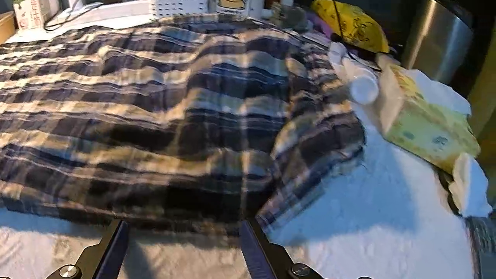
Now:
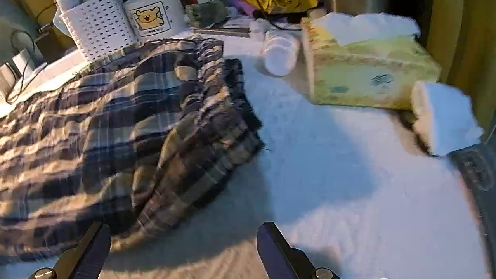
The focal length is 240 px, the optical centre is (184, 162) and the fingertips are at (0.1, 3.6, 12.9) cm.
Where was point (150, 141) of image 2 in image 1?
[260, 122]
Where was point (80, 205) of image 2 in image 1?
[173, 170]
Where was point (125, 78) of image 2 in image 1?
[234, 47]
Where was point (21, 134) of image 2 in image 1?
[73, 61]
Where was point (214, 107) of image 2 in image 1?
[339, 116]
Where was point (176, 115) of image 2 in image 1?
[284, 104]
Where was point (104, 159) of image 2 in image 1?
[212, 125]
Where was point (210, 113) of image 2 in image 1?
[333, 120]
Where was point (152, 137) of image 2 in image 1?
[262, 118]
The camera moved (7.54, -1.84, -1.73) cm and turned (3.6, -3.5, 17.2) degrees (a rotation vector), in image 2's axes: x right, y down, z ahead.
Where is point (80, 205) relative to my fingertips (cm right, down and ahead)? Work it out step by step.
Same point in image 1: (173, 170)
Lens distortion: small
Without the rotation = (173, 170) rotated by (-3.6, 3.5, -17.2) degrees = (193, 186)
Parallax in x = 193 - 80 = 113 px
Pixels from centre = 193 - 184 = 9 px
Depth = (focal length × move right - pixels from centre × move ahead) / parallax = (240 × 7.54 - 9 × (-1.73)) / 113 = (1809.6 - (-15.57)) / 113 = 1825.17 / 113 = 16.2 cm
Right of the camera ≈ -7.6 cm
Down from the camera ≈ 3.1 cm
From the fingertips = (right, down, depth) - fingertips = (-7.6, 3.1, 16.2) - (0.1, 3.6, 12.9) = (-7.7, -0.5, 3.3) cm
If I closed now, would that point be between the fingertips? no
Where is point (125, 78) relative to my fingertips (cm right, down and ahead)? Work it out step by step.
Same point in image 1: (234, 47)
Lens distortion: noticeable, but triangulation still works here
Without the rotation = (234, 47) rotated by (-3.6, 3.5, -17.2) degrees = (214, 52)
Parallax in x = 214 - 125 = 89 px
Pixels from centre = 214 - 184 = 30 px
Depth = (focal length × move right - pixels from centre × move ahead) / parallax = (240 × 7.54 - 30 × (-1.73)) / 89 = (1809.6 - (-51.9)) / 89 = 1861.5 / 89 = 20.9 cm
Right of the camera ≈ -5.5 cm
Down from the camera ≈ -7.8 cm
From the fingertips = (right, down, depth) - fingertips = (-5.5, -7.8, 20.9) - (0.1, 3.6, 12.9) = (-5.6, -11.4, 8.0) cm
If I closed now, would that point be between the fingertips? no
